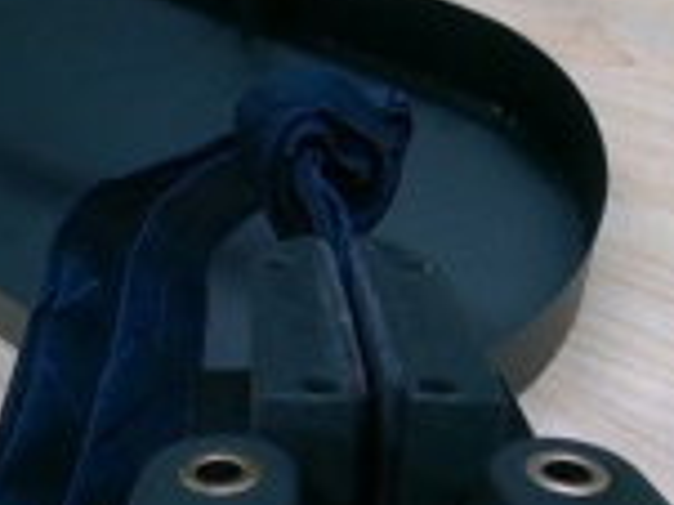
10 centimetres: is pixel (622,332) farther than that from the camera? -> Yes.
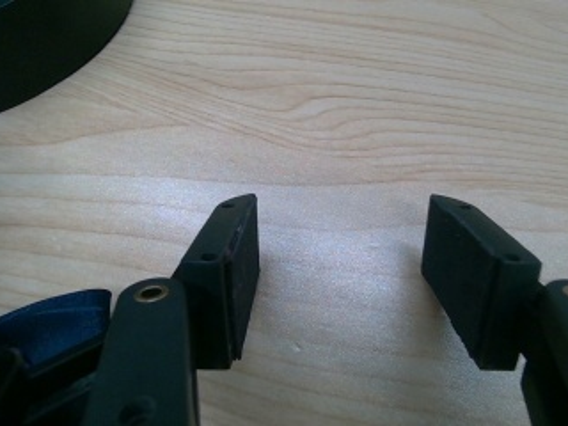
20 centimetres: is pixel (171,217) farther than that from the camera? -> No.
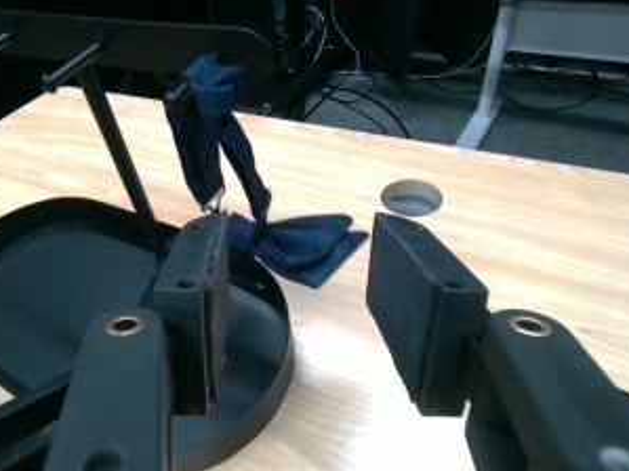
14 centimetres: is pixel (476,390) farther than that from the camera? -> No.
